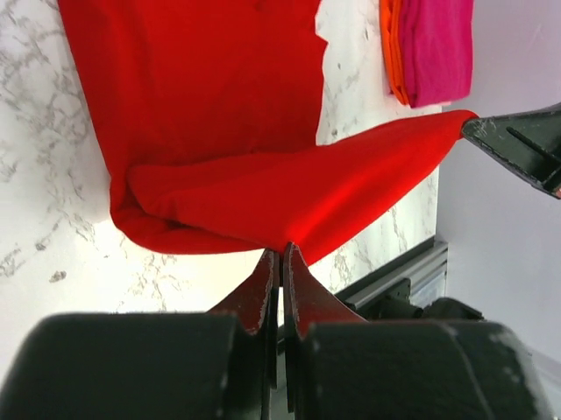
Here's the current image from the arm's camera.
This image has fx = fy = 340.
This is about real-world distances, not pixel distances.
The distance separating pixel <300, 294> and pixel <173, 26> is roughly 26 cm.
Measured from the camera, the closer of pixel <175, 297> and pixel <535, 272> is pixel <175, 297>.
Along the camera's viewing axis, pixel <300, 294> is 9 cm out.
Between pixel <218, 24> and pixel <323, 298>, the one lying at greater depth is pixel <218, 24>.
